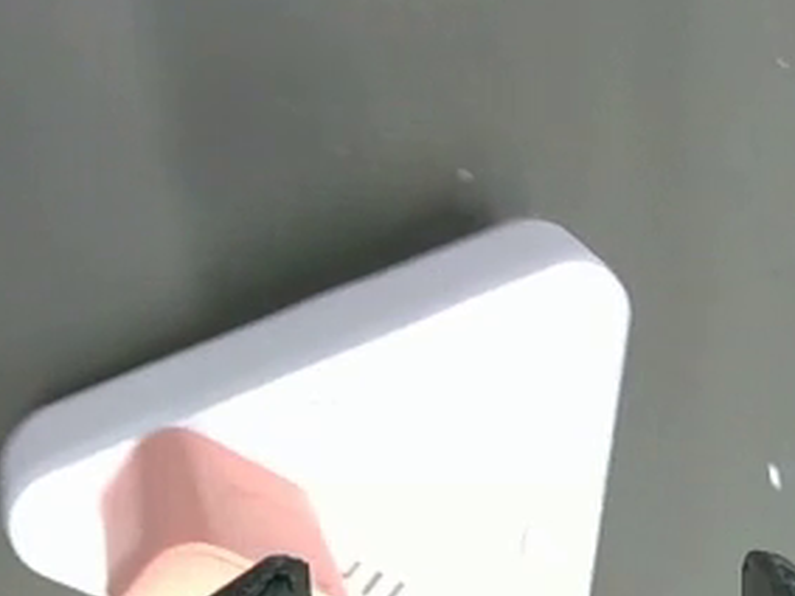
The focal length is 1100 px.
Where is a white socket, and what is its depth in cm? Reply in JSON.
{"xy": [417, 439], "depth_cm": 23.2}
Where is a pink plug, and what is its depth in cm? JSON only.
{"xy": [192, 538], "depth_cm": 18.0}
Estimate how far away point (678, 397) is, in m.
0.32
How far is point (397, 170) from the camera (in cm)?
25.6
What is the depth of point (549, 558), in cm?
26.3
